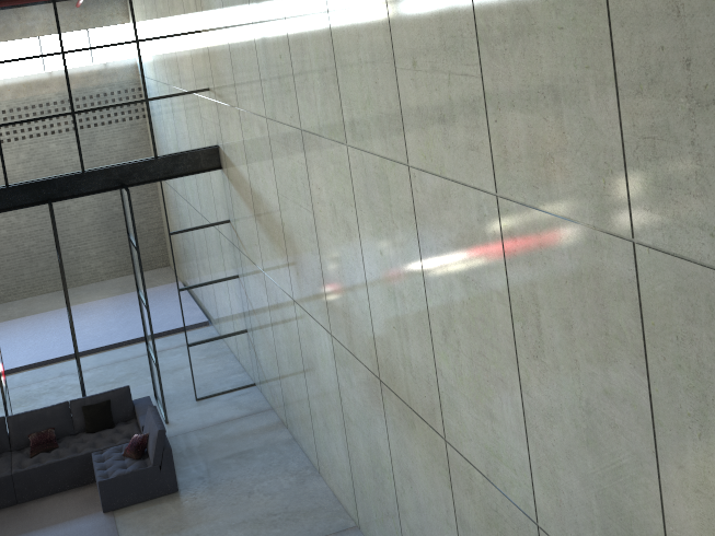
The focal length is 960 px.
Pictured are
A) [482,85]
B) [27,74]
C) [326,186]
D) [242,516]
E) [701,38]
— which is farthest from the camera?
[27,74]

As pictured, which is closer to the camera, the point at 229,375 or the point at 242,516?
the point at 242,516

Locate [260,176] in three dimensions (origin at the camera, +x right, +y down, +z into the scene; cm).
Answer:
(-125, -116, 1230)

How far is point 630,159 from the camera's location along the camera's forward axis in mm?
4832

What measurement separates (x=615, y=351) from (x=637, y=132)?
131 centimetres

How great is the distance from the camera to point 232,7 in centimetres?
1174

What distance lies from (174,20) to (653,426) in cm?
1044

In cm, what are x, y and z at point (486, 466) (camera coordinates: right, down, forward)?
(94, 143, 753)

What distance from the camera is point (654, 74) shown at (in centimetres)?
448

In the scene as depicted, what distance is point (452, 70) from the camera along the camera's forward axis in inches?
252

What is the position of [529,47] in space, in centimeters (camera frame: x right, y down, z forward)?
(99, -125, 542)

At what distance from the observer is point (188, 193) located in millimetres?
14469

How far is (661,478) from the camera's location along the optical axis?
536 centimetres

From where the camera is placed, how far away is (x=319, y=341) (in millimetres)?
11305

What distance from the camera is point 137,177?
46.3ft

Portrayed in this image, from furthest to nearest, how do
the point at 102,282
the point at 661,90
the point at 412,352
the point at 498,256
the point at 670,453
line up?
1. the point at 102,282
2. the point at 412,352
3. the point at 498,256
4. the point at 670,453
5. the point at 661,90

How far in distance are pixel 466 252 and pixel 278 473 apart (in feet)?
22.2

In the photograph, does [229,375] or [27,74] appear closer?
[27,74]

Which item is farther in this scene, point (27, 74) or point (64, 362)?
point (64, 362)

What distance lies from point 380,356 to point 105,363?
926 cm

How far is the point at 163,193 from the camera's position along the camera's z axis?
14.3 meters

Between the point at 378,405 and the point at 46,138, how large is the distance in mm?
6795

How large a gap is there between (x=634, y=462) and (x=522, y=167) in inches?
67.9
